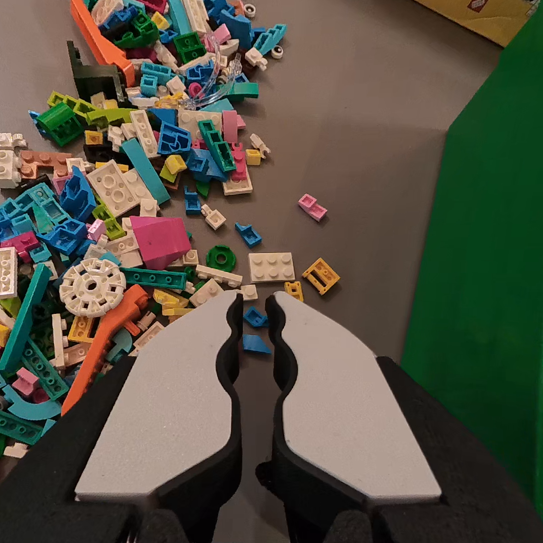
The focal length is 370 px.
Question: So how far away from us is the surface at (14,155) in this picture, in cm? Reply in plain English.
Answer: The depth is 18.6 centimeters.

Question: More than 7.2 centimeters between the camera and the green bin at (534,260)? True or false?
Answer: True.

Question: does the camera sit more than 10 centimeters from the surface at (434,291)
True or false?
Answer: True.

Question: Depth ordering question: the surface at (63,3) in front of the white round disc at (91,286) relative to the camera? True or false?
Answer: False.

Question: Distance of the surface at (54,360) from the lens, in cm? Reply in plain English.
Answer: 15.5 centimeters.

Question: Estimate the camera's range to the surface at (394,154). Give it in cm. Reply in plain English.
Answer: The depth is 25.8 centimeters.

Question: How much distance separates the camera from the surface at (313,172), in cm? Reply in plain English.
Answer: 23.7 centimeters.

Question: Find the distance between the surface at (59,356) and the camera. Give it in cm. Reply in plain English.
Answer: The surface at (59,356) sits about 15.1 centimeters away.

